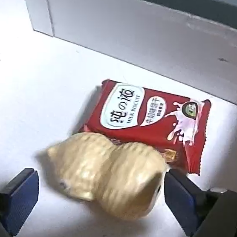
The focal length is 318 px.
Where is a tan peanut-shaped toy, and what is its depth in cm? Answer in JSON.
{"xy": [113, 178], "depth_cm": 16.8}
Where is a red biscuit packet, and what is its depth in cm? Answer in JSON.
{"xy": [143, 117], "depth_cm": 20.7}
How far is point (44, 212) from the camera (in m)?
0.20
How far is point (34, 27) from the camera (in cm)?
32.2
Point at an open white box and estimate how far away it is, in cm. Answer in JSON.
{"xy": [143, 33], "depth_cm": 24.7}
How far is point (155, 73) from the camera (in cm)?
26.8
